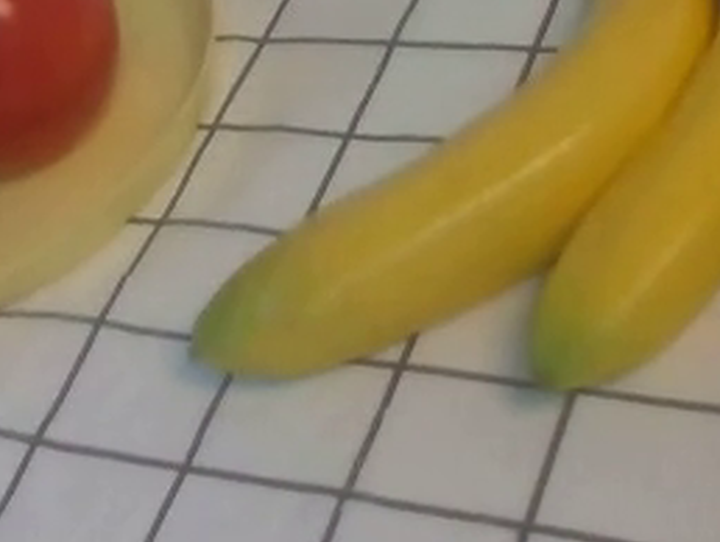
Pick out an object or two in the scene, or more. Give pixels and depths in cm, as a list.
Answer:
- bananas (475, 199): 44.5 cm

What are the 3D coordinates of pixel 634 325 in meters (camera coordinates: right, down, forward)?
(0.067, 0.013, 0.415)

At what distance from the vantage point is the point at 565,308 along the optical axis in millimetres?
421

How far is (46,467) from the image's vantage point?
0.474m

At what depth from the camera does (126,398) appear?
0.483 m

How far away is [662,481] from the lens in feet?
1.352

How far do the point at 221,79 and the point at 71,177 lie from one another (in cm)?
6.2

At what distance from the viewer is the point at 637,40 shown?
46.1 centimetres

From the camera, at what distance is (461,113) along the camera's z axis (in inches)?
20.56

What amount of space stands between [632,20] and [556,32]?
68 mm

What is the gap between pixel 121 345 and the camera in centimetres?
49.8

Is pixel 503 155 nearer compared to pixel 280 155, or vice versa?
pixel 503 155

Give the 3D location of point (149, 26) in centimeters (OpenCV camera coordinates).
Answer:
(-7.4, -8.5, 58.7)

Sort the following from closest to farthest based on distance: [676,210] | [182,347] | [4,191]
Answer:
[676,210]
[182,347]
[4,191]

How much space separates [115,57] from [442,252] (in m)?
0.154

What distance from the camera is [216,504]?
0.449 meters

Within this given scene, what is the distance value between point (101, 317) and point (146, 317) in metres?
0.015
